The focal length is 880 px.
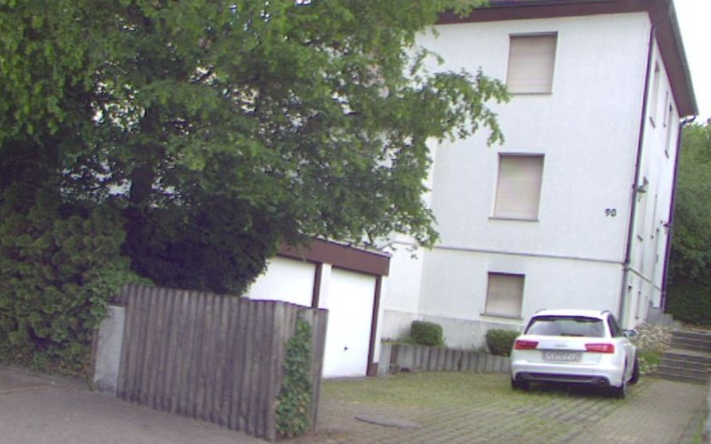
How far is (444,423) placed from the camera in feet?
35.4

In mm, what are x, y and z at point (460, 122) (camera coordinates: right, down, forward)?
(1299, -1206, 11630)

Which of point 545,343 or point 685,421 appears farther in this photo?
point 545,343

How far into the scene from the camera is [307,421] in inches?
319

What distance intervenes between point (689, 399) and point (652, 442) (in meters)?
6.32

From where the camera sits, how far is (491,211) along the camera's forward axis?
22.2 metres

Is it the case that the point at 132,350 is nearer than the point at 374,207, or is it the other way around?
the point at 132,350

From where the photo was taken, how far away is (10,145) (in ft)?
29.4

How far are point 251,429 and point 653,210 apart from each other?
1993 cm

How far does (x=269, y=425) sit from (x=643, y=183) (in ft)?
56.8

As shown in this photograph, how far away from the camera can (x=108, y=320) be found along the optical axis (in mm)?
8701

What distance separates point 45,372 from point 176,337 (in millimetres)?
1711

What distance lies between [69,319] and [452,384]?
382 inches

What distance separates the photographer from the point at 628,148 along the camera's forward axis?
21152 millimetres

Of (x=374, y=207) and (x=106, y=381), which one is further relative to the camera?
(x=374, y=207)

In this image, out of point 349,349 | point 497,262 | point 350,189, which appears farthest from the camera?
point 497,262

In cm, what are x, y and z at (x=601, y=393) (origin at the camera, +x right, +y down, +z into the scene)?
(427, 292, 1593)

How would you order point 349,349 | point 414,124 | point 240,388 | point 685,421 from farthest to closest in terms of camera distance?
point 349,349, point 685,421, point 414,124, point 240,388

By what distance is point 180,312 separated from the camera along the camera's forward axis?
8.41 meters

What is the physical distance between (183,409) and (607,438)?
18.2 feet

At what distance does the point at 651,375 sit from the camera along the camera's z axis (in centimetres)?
2021

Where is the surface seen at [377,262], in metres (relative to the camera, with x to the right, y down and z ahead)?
(0.43, 0.84, 18.87)

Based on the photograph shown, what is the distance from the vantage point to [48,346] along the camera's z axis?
9.03 m
